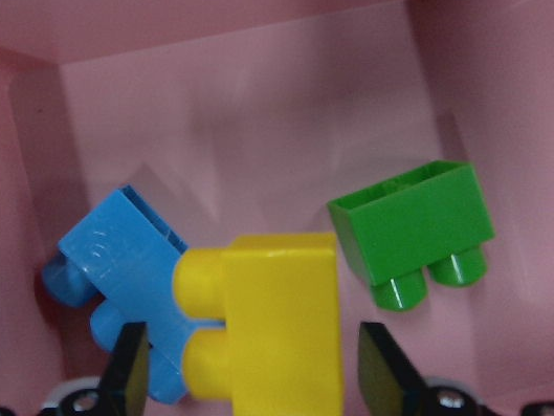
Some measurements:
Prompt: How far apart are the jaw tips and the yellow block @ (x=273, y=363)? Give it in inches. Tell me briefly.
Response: The yellow block @ (x=273, y=363) lies roughly 0.6 inches from the fingertips.

